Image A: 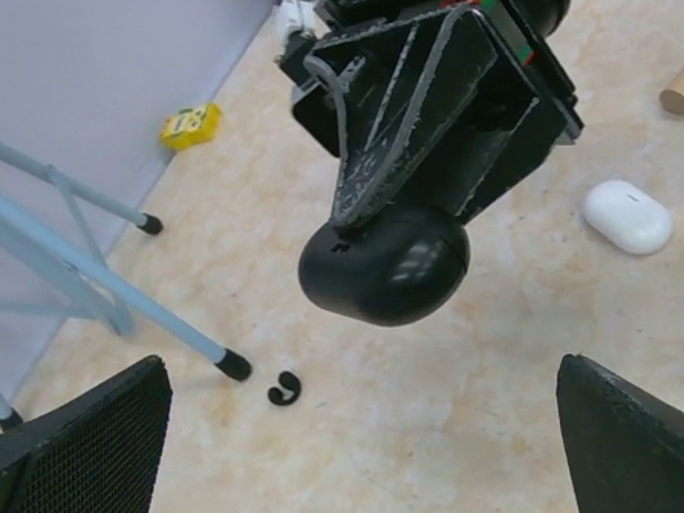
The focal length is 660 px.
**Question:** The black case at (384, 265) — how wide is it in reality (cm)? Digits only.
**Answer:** 3.3

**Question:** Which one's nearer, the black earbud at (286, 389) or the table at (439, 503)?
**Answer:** table

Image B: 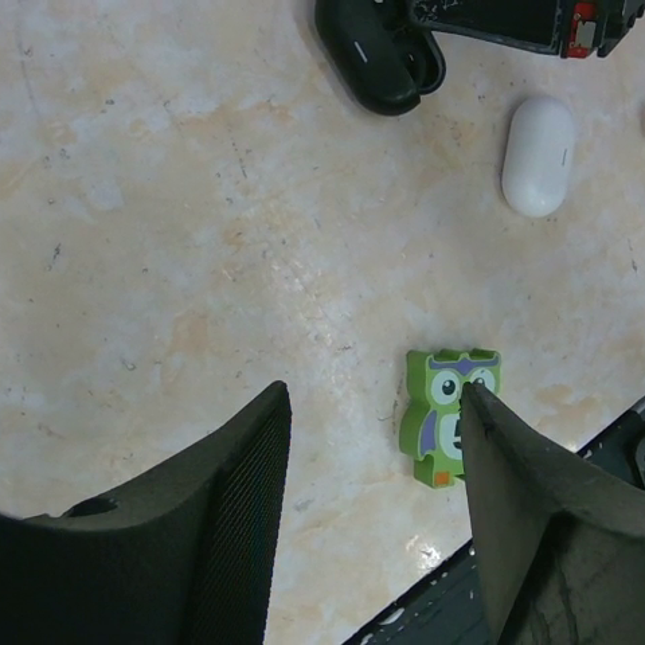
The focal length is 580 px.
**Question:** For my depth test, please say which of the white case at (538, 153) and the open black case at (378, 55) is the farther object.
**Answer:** white case

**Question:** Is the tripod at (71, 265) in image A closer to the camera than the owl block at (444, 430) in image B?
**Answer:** no

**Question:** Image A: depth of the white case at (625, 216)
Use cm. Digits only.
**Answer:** 44.3

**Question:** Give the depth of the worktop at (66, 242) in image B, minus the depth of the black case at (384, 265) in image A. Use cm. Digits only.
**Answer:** 5.1

